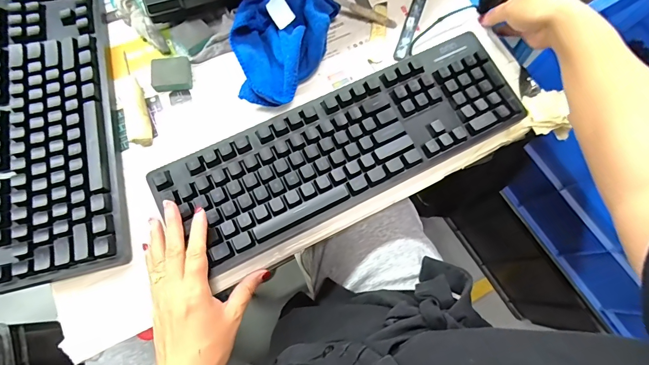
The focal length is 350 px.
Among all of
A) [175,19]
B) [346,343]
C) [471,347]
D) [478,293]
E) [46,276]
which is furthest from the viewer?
[478,293]

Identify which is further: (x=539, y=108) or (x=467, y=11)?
(x=467, y=11)

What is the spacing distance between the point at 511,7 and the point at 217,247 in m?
0.450

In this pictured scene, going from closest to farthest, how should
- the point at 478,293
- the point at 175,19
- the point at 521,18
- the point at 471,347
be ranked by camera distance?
the point at 471,347, the point at 521,18, the point at 175,19, the point at 478,293

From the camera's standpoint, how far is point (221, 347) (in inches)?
12.99

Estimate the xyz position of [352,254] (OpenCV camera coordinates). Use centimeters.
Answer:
(3.6, 9.4, 45.9)

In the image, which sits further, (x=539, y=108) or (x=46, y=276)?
(x=539, y=108)

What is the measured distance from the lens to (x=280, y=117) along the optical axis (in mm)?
400

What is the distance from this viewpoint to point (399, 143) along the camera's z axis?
1.333 feet

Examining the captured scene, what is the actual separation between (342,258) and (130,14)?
428 millimetres

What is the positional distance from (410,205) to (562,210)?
33.7 centimetres

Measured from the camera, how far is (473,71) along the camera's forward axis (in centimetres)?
43.3

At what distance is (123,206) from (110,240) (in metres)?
0.042

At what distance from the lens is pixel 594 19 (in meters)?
0.366

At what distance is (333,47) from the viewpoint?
479 mm

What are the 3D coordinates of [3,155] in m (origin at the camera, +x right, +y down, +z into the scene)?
(-0.351, -0.029, 0.380)

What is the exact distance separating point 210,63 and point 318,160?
8.25 inches

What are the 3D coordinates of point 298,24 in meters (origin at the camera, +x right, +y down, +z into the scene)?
(-0.031, -0.192, 0.422)

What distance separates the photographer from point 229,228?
37.2 centimetres

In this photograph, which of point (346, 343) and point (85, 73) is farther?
point (85, 73)

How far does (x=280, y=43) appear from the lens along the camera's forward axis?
418 millimetres

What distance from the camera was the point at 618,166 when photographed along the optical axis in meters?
0.327

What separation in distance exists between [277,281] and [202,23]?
79.6cm
